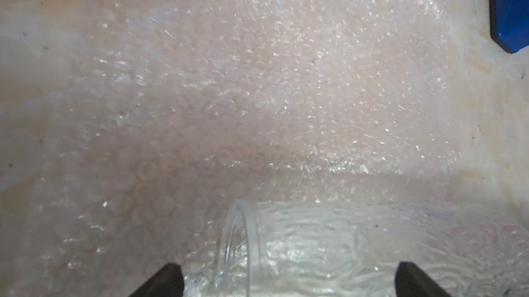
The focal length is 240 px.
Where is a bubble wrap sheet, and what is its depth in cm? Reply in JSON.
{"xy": [259, 80], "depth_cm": 16.6}
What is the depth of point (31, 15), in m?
0.11
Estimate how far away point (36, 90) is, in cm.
11.2
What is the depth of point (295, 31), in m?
0.18
